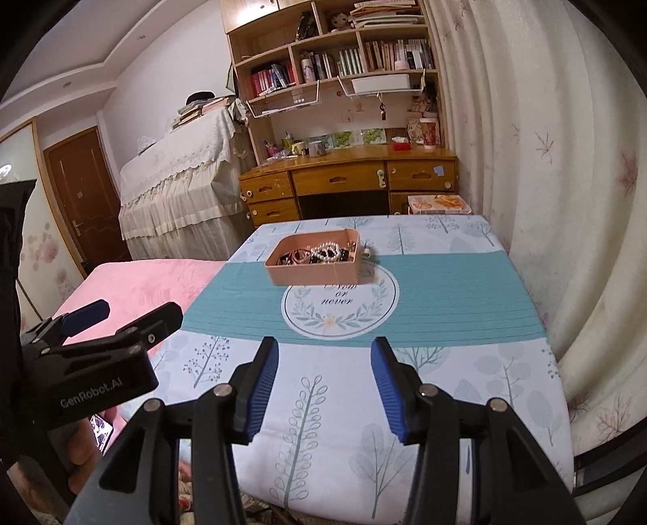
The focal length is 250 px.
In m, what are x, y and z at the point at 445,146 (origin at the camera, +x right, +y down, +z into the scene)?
(0.669, -0.728, 1.104)

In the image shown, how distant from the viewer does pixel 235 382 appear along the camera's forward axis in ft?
0.271

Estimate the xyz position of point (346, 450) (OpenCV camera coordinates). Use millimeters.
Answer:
(24, 184, 216)

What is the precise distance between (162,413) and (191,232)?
5.758 ft

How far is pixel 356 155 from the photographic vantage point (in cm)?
114.3

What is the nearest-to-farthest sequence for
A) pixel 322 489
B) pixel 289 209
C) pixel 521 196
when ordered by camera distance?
pixel 322 489, pixel 521 196, pixel 289 209

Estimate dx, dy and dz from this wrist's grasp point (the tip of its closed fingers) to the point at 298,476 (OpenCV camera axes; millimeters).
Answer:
(-29, 174, 68)

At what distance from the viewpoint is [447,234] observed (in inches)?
20.31

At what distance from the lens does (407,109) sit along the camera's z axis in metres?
1.234

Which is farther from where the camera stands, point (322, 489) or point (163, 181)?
point (163, 181)

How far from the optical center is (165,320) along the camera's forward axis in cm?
12.3

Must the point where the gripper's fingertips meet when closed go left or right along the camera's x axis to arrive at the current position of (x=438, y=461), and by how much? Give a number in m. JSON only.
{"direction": "right", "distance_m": 0.029}

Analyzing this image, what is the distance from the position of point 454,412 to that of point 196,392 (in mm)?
358

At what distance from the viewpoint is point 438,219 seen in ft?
1.896

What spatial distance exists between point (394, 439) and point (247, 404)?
219 mm

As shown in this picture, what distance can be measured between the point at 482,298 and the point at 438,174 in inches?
34.82

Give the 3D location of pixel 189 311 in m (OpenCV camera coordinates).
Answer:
(-0.287, 0.072, 0.469)

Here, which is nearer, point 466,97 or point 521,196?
point 521,196

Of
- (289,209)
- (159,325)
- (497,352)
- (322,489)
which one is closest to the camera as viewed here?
(159,325)

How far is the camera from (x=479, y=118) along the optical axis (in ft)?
2.169

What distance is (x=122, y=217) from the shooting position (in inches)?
67.35

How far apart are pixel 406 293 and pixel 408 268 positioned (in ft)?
0.234

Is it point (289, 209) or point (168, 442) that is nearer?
point (168, 442)

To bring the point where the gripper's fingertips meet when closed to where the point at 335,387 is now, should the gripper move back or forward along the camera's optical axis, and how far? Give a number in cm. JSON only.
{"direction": "forward", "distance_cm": 15.6}

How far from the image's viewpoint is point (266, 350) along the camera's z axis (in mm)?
103

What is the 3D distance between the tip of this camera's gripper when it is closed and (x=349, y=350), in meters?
0.210

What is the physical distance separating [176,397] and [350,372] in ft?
0.886
